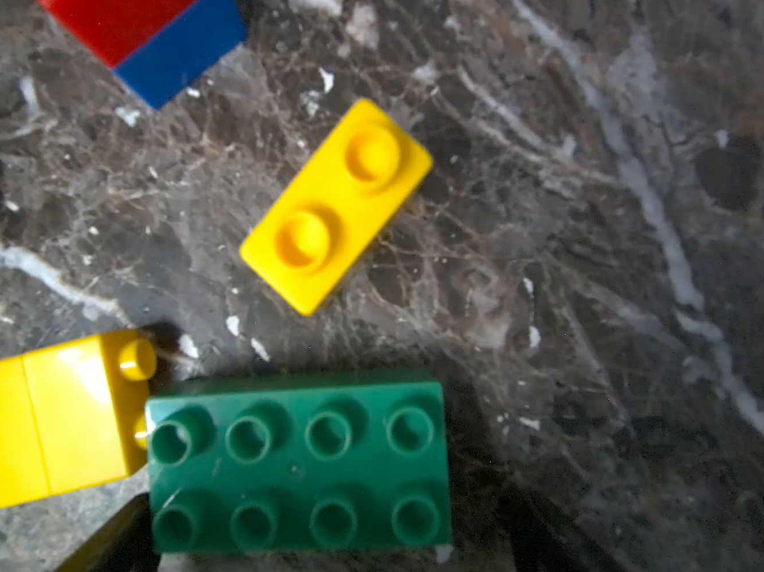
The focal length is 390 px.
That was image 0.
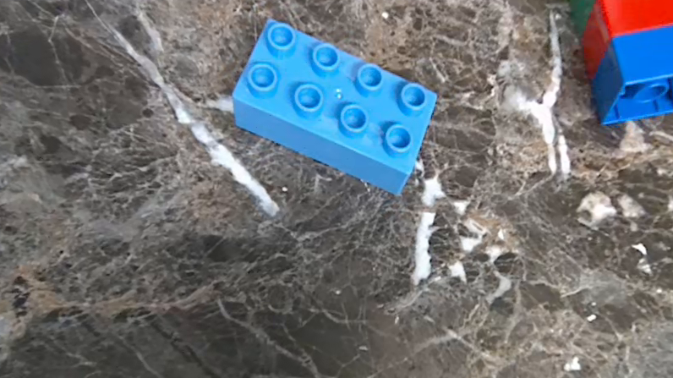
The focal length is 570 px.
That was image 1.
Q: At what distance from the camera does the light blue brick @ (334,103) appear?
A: 192 mm
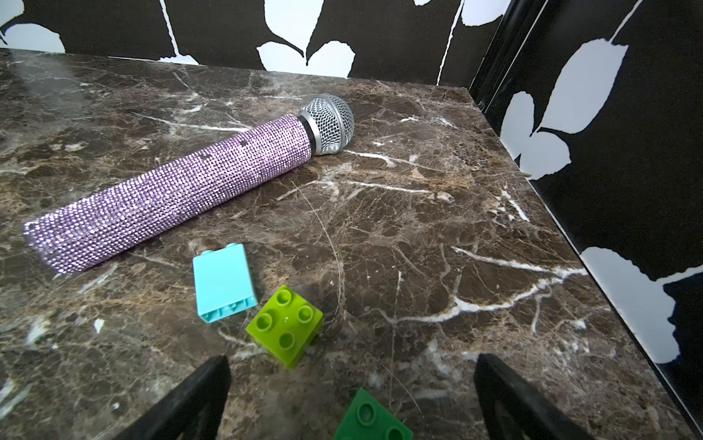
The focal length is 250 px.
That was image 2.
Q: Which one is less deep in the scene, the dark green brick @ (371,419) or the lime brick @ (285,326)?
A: the dark green brick
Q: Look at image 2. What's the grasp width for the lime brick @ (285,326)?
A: 34 mm
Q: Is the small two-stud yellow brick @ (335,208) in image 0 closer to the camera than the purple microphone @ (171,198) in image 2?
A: yes
